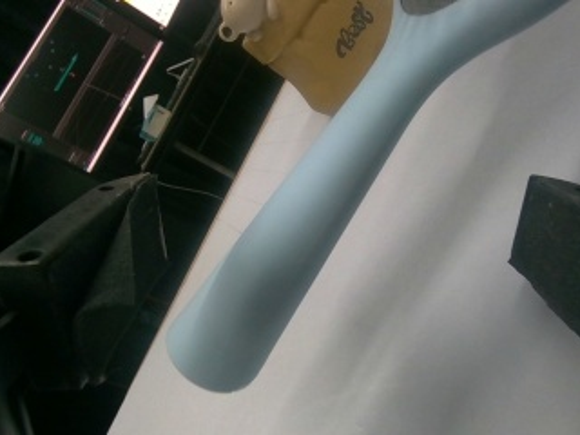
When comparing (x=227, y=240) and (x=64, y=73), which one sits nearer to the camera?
(x=227, y=240)

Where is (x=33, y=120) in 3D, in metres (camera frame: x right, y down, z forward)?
(-0.919, -0.349, 1.478)

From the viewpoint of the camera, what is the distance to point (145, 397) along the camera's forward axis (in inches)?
14.53

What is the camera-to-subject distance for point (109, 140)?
159.0cm

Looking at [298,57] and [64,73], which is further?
[64,73]

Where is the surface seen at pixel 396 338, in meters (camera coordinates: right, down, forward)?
(0.038, 0.043, 0.137)

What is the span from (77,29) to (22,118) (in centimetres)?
39.2

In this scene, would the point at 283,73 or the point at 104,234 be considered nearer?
the point at 104,234

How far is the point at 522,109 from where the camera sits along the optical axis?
13.2cm

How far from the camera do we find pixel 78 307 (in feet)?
0.217

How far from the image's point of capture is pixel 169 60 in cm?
164.1

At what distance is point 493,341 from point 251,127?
1.745 m

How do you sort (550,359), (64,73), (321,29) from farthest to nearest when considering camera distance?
(64,73), (321,29), (550,359)

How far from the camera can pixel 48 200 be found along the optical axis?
1599 mm

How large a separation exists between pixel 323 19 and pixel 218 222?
0.846 feet

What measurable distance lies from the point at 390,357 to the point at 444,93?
12.1 cm

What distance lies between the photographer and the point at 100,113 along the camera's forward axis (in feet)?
5.095

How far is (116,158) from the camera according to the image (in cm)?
164.8

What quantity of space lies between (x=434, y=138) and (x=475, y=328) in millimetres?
90

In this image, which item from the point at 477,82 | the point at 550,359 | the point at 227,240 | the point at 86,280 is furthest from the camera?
the point at 227,240

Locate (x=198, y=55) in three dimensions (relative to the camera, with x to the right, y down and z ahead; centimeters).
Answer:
(-30.2, -54.2, 133.4)

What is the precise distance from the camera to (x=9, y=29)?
1.704 meters

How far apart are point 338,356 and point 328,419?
2.4 cm
